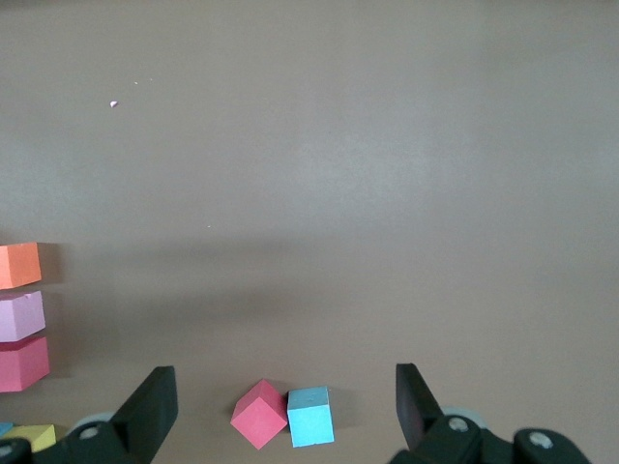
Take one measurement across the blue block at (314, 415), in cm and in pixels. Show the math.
Real size: about 6.2 cm
Edge pixels: (288, 419), (330, 413)
Size in the image = sqrt((330 - 288)^2 + (419 - 413)^2) = 42 px
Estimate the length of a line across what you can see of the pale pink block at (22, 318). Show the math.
Real size: about 6.5 cm
Edge pixels: (21, 292), (23, 338)
Size in the image = sqrt((23 - 21)^2 + (338 - 292)^2) = 46 px
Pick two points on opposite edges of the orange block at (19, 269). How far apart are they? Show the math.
Real size: about 5.8 cm
Edge pixels: (16, 245), (21, 285)
Size in the image = sqrt((21 - 16)^2 + (285 - 245)^2) = 40 px
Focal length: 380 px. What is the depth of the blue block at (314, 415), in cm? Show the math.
Distance from the camera = focal length * real size / size in the image = 380 * 6.2 / 42 = 56.1 cm
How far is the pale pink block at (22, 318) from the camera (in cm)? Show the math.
Distance from the camera = focal length * real size / size in the image = 380 * 6.5 / 46 = 53.7 cm
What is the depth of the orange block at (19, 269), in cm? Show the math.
Distance from the camera = focal length * real size / size in the image = 380 * 5.8 / 40 = 55.1 cm
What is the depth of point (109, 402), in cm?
59.3
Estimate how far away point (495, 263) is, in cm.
58.8
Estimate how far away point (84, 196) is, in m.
0.565
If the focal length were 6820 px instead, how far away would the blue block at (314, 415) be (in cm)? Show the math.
Distance from the camera = focal length * real size / size in the image = 6820 * 6.2 / 42 = 1006.8 cm
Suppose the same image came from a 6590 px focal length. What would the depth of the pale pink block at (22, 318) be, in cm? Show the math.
Distance from the camera = focal length * real size / size in the image = 6590 * 6.5 / 46 = 931.2 cm
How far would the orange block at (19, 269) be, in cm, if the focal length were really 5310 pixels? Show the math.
Distance from the camera = focal length * real size / size in the image = 5310 * 5.8 / 40 = 770.0 cm
